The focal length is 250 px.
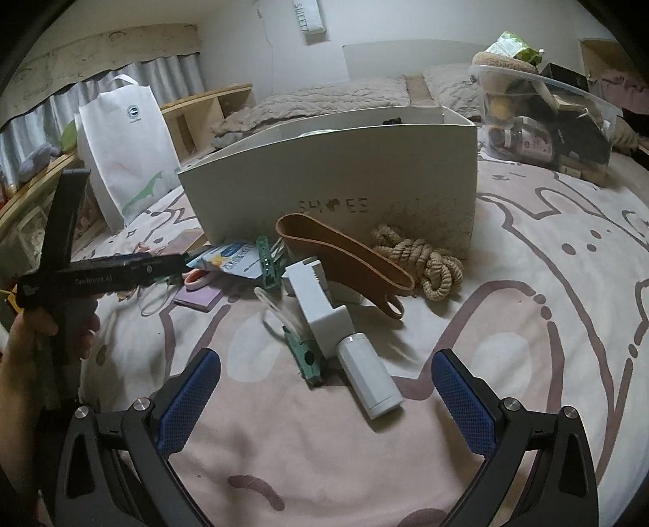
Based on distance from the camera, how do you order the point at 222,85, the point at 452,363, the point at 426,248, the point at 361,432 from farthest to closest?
the point at 222,85
the point at 426,248
the point at 361,432
the point at 452,363

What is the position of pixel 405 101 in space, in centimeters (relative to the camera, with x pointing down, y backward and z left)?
(-62.9, -69.6, -27.7)

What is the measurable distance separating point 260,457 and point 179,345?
4.94 inches

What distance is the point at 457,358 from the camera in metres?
0.09

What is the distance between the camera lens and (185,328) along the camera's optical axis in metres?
0.20

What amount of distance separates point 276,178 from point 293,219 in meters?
0.06

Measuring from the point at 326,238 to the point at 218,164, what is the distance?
0.481 ft

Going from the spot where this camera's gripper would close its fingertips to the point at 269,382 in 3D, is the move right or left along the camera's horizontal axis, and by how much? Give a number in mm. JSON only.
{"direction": "left", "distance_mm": 38}

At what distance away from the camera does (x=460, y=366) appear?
88mm

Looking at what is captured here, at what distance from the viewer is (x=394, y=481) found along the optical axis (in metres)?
0.09

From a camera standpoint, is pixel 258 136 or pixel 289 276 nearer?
pixel 289 276

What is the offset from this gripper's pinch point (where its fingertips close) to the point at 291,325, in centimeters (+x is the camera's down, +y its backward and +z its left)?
(-0.3, -4.6, 2.6)

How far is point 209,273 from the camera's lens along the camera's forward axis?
243 mm

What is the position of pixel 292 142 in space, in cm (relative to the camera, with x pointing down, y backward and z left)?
(-11.0, -17.9, 2.8)

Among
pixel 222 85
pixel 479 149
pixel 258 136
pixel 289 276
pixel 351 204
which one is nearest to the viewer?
pixel 289 276

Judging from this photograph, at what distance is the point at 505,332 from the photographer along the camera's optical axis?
133mm

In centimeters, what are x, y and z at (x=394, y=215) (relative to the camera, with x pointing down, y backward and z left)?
(-5.2, -19.6, -5.5)

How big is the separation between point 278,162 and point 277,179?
0.68 inches

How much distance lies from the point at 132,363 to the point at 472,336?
286 millimetres

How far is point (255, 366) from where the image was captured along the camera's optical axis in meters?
0.16

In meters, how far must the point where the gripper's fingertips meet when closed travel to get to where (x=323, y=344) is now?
0.005

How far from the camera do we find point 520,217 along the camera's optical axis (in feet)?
0.76

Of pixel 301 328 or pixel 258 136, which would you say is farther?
pixel 258 136

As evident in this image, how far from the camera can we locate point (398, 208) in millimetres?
190

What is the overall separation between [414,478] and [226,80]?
1.78m

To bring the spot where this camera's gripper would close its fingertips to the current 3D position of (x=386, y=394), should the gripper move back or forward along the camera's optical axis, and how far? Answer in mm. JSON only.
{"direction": "back", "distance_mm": 19}
